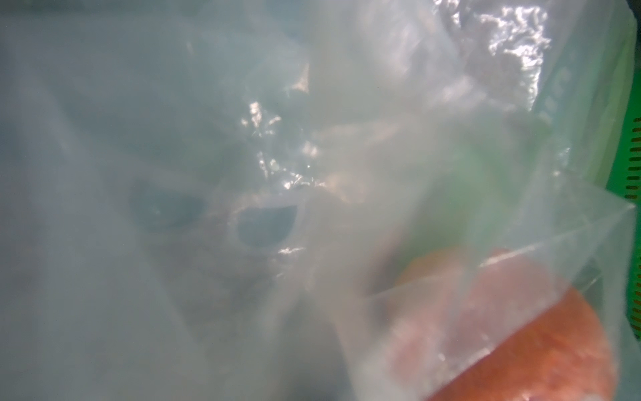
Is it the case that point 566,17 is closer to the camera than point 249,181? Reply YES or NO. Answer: NO
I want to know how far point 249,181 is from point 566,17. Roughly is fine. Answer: approx. 198 millimeters
